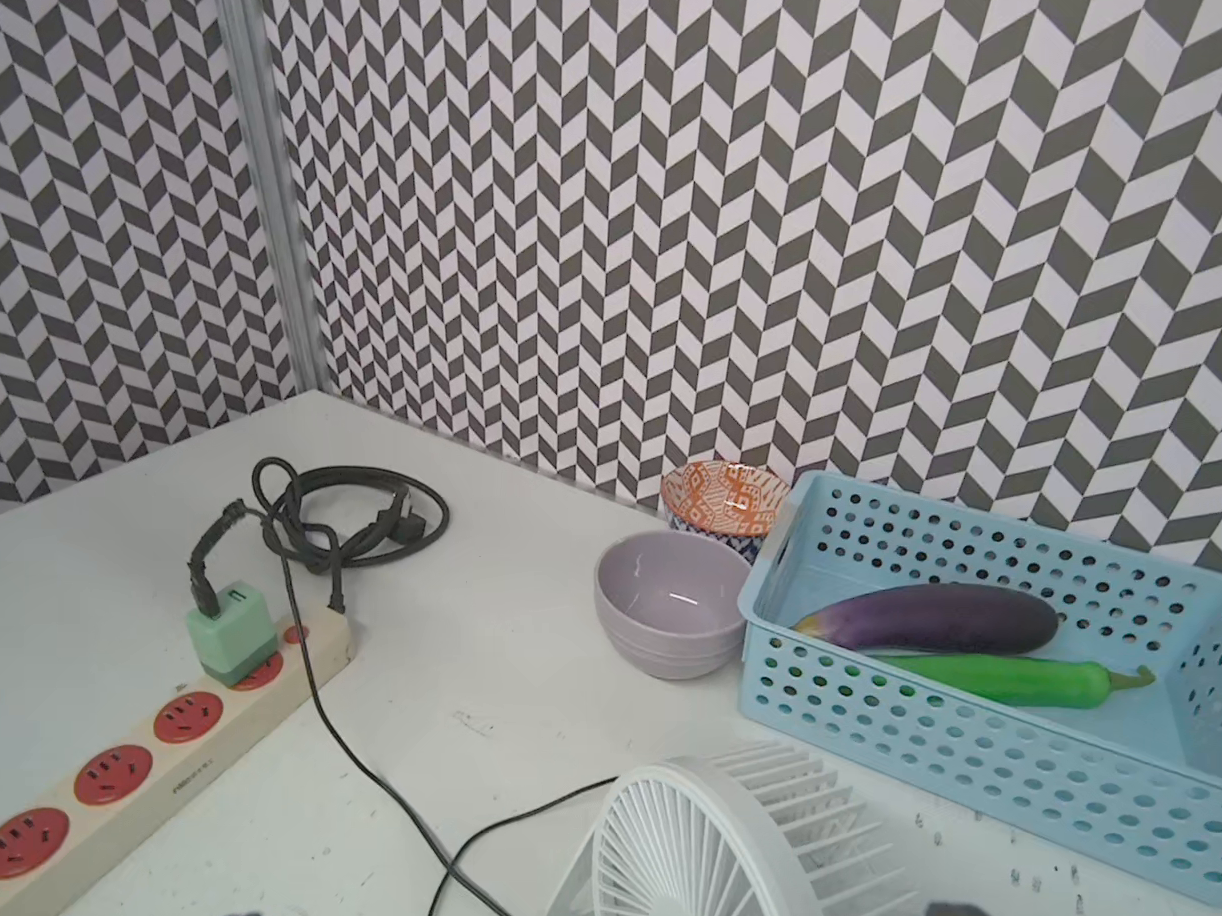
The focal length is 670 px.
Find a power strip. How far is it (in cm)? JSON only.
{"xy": [8, 885], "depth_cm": 31.4}
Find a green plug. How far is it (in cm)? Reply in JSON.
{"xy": [235, 639], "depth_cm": 41.1}
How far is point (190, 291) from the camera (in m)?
0.777
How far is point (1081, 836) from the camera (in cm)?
35.1
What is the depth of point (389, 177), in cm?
68.9
